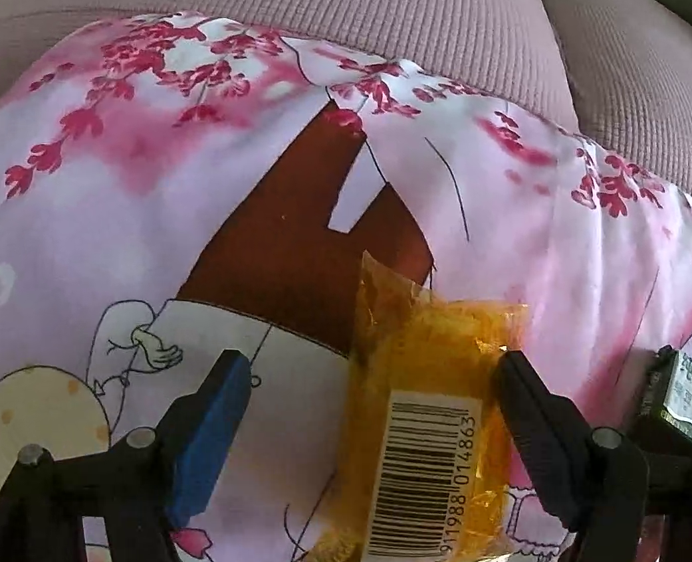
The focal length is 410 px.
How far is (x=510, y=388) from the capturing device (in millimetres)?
98

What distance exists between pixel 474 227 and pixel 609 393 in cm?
10.1

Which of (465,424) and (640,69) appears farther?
(640,69)

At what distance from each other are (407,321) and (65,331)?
0.400ft

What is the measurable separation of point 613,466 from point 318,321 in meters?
0.10

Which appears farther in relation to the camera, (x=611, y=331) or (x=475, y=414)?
(x=611, y=331)

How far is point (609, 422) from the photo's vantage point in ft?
0.48

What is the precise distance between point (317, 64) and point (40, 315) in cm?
18.4

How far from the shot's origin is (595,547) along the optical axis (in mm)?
45

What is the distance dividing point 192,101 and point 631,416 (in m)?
0.26

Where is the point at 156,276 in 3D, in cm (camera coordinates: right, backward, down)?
(-7.0, -14.0, -0.1)

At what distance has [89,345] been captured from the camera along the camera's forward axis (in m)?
0.12

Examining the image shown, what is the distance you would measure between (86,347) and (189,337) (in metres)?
0.04

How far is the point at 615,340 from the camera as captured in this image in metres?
0.16

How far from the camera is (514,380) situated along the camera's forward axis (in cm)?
9.6

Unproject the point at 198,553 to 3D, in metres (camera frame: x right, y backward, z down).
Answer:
(-0.050, -0.107, 0.091)

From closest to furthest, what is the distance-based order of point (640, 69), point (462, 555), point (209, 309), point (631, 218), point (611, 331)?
1. point (462, 555)
2. point (209, 309)
3. point (611, 331)
4. point (631, 218)
5. point (640, 69)

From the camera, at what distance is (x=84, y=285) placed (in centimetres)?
13.3

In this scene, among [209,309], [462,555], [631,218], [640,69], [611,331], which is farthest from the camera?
[640,69]

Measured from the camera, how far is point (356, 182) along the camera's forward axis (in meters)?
0.17

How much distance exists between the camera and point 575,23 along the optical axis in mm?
364

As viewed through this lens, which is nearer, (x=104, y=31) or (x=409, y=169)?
(x=409, y=169)

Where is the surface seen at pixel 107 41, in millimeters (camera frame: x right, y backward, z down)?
(-154, -192, -146)
